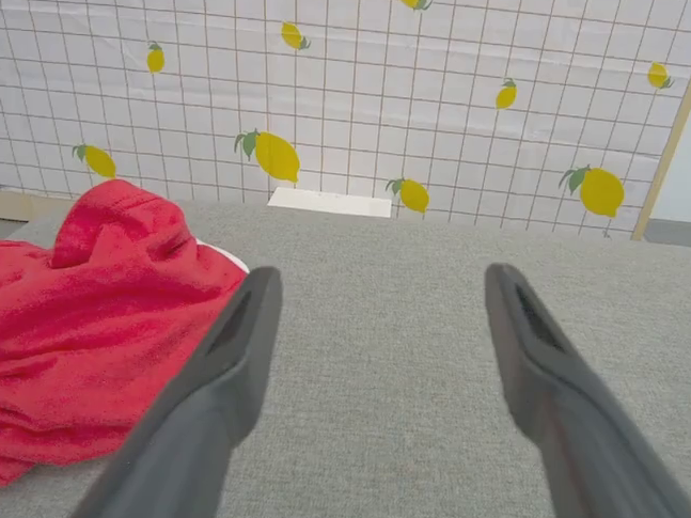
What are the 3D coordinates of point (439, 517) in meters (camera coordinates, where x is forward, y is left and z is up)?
(0.225, -0.040, -0.110)

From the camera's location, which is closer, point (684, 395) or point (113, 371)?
point (113, 371)

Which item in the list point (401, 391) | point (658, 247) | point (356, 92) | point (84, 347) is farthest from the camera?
point (356, 92)

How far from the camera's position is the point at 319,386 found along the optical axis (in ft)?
0.934

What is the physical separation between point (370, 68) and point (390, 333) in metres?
0.657

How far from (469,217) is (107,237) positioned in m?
0.793

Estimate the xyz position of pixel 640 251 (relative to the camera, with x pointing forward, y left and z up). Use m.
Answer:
(0.439, -0.250, 0.007)

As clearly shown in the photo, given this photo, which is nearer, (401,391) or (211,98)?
(401,391)

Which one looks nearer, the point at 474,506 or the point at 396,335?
the point at 474,506

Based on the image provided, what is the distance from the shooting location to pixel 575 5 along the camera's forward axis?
78.5 cm

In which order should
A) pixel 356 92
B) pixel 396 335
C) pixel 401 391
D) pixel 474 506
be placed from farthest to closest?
pixel 356 92
pixel 396 335
pixel 401 391
pixel 474 506

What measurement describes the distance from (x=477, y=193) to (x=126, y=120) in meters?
0.662

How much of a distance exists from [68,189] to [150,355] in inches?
36.94

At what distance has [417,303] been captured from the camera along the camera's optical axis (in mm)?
350

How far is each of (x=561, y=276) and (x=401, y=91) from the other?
58.1cm

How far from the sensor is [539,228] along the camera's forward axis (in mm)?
974

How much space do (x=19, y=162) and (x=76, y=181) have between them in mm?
118

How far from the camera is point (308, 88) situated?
0.899 m

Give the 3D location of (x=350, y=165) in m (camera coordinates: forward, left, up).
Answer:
(0.966, -0.007, 0.176)

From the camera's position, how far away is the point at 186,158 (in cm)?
99.8

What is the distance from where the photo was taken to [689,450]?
25.6cm

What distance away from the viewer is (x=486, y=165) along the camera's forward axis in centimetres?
93.6

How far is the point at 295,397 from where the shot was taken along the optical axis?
27.8cm
